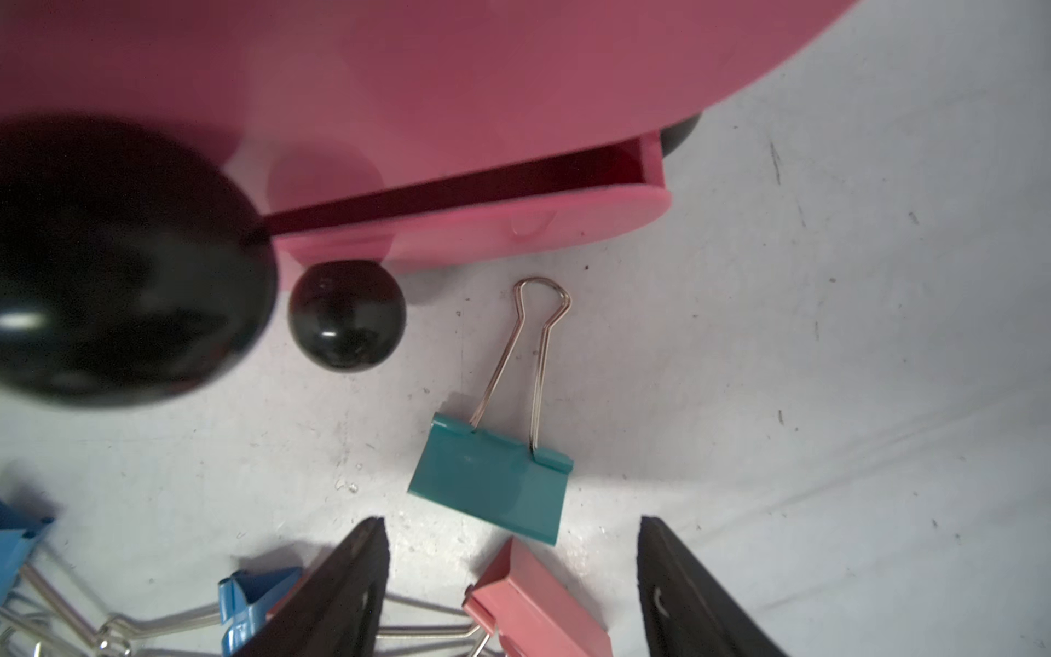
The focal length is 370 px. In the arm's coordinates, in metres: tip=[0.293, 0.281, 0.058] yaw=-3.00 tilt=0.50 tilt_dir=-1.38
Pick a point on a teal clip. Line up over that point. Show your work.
Teal clip: pixel (492, 483)
Going straight down, the gripper lands at: (516, 498)
Offset right in the picture ≈ -0.008 m
Offset up in the picture ≈ 0.004 m
Picture right, in the arm's axes = (cos(yaw), sin(yaw)) = (cos(-3.00), sin(-3.00)) = (-0.990, -0.141)
Picture up, in the arm's axes = (-sin(yaw), cos(yaw)) = (0.141, -0.990)
Move = offset right · picture right + offset up · picture up = -0.008 · (-0.990, -0.141) + 0.004 · (0.141, -0.990) = (0.008, -0.003) m
Goal = tip + move = (0.293, 0.281) + (0.008, -0.003) = (0.301, 0.278) m
Length of the move = √(0.008² + (-0.003)²) = 0.009 m
Lined up already (within 0.02 m)? 0.009 < 0.02, so yes
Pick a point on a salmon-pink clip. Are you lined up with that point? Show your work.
Salmon-pink clip: pixel (535, 602)
Going straight down, the gripper lands at: (516, 498)
Offset right in the picture ≈ 0.006 m
Offset up in the picture ≈ -0.031 m
Picture right, in the arm's axes = (cos(yaw), sin(yaw)) = (cos(-3.00), sin(-3.00)) = (-0.990, -0.141)
Picture up, in the arm's axes = (-sin(yaw), cos(yaw)) = (0.141, -0.990)
Move = offset right · picture right + offset up · picture up = 0.006 · (-0.990, -0.141) + (-0.031) · (0.141, -0.990) = (-0.010, 0.030) m
Goal = tip + move = (0.293, 0.281) + (-0.010, 0.030) = (0.283, 0.311) m
Length of the move = √((-0.010)² + 0.030²) = 0.032 m
Lined up (within 0.02 m)? 0.032 ≥ 0.02, so no
